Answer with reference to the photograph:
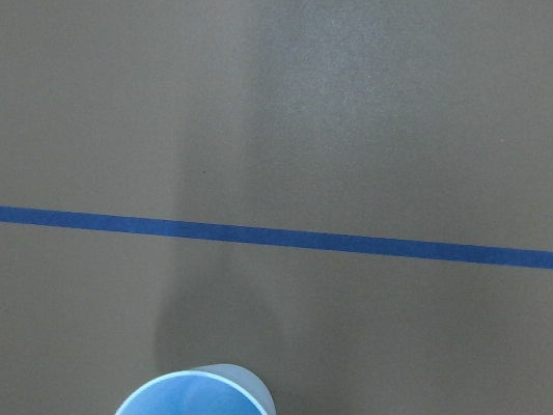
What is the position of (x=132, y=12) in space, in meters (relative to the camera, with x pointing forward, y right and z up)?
(0.321, -0.097, 0.130)

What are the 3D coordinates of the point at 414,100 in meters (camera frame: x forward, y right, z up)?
(0.298, 0.086, 0.067)

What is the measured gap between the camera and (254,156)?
0.300 metres

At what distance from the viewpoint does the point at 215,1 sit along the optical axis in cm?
31.8

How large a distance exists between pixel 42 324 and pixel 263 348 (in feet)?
0.450

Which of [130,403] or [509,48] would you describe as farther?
[509,48]

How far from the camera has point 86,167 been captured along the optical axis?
306 millimetres

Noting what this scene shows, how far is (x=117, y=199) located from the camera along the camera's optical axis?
0.989 ft

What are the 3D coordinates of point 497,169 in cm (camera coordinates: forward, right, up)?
(28.8, 13.3, 2.3)

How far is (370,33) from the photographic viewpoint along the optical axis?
30.7 cm

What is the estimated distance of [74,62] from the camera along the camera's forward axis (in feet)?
1.044

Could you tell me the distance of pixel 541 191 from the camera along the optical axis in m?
0.285

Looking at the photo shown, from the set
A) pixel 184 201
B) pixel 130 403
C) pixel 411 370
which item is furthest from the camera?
pixel 184 201

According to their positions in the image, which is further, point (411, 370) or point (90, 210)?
point (90, 210)

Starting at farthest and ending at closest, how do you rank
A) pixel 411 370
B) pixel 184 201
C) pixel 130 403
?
pixel 184 201 > pixel 411 370 > pixel 130 403

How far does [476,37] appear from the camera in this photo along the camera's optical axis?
302 mm

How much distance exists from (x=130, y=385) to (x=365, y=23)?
26.8 centimetres

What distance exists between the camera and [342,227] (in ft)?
0.950

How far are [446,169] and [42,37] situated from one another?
0.279 metres

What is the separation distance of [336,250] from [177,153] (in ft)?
0.383

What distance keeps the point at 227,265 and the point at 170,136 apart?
0.296 feet

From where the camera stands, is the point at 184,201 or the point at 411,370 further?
the point at 184,201

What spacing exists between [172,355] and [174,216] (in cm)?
8.4
